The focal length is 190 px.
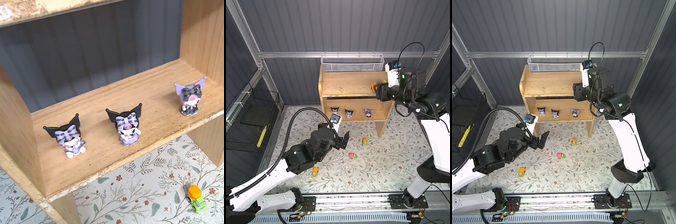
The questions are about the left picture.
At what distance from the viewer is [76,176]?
0.291 meters

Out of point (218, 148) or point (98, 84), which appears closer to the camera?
point (218, 148)

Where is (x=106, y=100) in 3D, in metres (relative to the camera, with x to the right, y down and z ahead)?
(-0.008, -0.021, 0.411)

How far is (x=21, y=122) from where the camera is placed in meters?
0.325

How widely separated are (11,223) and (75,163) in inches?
12.34

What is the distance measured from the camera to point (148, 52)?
0.668 metres

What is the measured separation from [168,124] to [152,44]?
40.5 cm

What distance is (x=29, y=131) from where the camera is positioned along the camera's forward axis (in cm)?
34.5

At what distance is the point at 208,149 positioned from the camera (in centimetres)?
48.9

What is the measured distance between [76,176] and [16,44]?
386 millimetres

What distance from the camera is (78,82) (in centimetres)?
64.2

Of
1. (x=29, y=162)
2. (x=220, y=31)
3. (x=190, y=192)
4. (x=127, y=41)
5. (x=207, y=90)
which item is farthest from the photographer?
(x=127, y=41)

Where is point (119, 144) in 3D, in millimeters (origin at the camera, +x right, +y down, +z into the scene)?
(14, 52, 318)

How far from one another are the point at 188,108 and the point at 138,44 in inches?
14.73

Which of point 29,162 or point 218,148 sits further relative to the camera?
point 218,148

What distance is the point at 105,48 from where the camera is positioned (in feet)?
2.015

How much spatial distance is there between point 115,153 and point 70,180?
0.245 feet

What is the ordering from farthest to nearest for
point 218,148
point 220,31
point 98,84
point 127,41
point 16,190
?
point 98,84 > point 127,41 > point 16,190 > point 218,148 > point 220,31

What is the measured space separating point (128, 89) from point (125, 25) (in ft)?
0.836

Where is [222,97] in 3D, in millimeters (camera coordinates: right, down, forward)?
(219, -27, 353)

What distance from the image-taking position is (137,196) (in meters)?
0.466

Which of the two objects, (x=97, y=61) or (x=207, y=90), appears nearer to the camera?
(x=207, y=90)

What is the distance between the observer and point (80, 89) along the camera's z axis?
65.8cm
